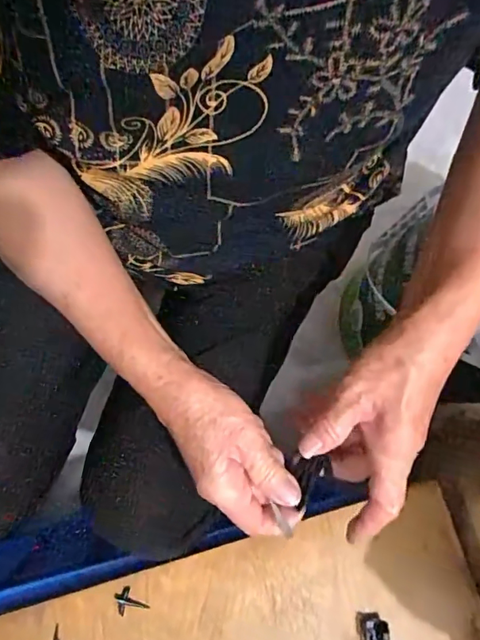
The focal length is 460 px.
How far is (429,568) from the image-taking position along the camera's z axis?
1.487ft

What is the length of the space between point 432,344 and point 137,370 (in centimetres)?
18.2

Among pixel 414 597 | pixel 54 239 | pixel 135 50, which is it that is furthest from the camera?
pixel 414 597

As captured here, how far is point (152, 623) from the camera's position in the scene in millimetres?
395

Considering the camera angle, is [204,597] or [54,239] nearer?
[54,239]

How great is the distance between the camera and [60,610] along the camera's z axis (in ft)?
1.249

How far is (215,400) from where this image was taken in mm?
297

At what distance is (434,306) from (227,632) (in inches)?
13.16

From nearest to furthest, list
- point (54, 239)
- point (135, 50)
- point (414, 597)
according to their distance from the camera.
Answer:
1. point (135, 50)
2. point (54, 239)
3. point (414, 597)

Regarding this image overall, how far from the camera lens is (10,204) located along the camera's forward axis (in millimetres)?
306

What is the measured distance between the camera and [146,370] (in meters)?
0.298

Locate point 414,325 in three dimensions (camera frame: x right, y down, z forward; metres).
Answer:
(0.099, 0.004, 0.299)

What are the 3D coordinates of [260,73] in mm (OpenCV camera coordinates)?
(6, -127, 248)

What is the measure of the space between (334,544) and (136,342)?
28.8 centimetres

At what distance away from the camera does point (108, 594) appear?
39.2 cm

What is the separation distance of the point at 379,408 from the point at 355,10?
0.693 ft

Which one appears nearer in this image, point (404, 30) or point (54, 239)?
point (404, 30)

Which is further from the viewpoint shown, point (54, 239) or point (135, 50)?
point (54, 239)

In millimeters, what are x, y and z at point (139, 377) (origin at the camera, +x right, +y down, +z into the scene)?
(-71, 39, 300)

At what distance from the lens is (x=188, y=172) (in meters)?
0.303

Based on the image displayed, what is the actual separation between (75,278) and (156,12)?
16.7 centimetres

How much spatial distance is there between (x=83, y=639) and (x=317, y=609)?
215 mm

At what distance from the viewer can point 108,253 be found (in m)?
0.330
